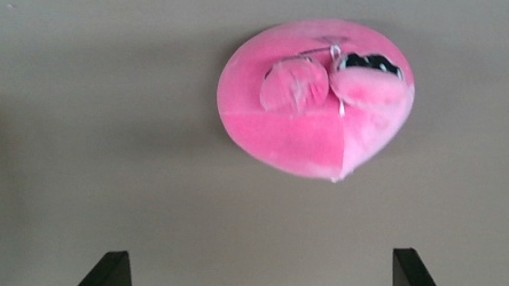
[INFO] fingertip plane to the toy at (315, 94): 0.188 meters
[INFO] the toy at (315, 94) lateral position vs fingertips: 0.031 meters to the right
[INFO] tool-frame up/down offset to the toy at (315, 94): 0.040 meters up
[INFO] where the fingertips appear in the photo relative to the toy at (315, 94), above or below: below
